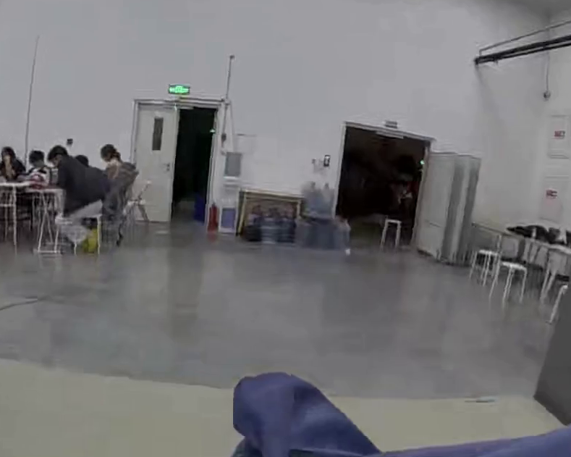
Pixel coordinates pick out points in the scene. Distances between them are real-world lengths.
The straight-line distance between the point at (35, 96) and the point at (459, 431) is 7.40 m.
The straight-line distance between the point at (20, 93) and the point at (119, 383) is 6.89 m.
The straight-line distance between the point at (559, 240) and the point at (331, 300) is 3.53 m.
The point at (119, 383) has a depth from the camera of 1.08 m.
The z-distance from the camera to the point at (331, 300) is 3.92 m.
